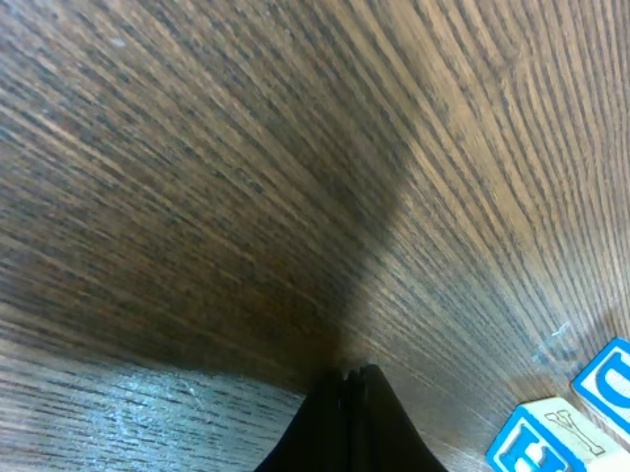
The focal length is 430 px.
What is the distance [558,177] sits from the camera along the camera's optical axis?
0.323ft

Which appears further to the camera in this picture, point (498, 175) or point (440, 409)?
point (440, 409)

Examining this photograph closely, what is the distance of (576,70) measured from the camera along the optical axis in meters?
0.084

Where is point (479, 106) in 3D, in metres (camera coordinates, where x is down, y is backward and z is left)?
(-0.024, -0.077, -0.031)

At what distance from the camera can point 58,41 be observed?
0.048 m

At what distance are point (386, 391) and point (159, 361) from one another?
4.0cm

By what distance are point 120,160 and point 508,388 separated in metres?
0.143

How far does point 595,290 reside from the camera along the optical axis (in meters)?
0.138

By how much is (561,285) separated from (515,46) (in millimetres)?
81

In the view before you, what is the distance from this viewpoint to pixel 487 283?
10.6 centimetres

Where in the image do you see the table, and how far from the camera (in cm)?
[167,197], 6.1 cm

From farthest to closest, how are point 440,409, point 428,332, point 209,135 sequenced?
point 440,409
point 428,332
point 209,135

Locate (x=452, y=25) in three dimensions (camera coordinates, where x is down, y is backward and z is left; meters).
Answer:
(-0.034, -0.067, -0.022)

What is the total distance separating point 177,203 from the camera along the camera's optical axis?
0.062 meters

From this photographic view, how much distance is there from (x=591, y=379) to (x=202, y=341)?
0.543 feet

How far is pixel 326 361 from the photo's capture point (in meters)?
0.093

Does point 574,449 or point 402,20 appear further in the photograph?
point 574,449

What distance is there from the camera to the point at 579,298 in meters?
0.135
